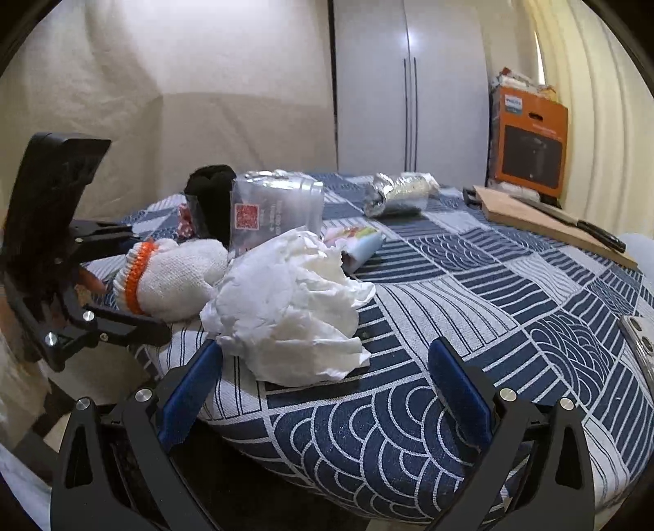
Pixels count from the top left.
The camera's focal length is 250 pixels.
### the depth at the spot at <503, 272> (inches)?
7.1 in or so.

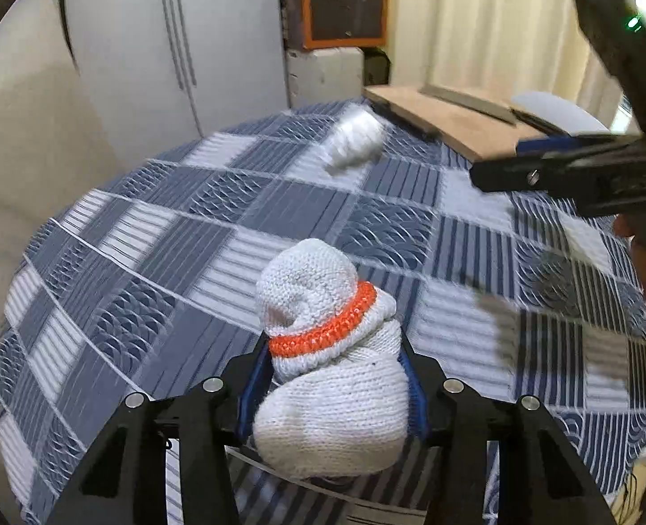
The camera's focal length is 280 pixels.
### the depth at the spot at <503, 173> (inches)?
4.3 in or so.

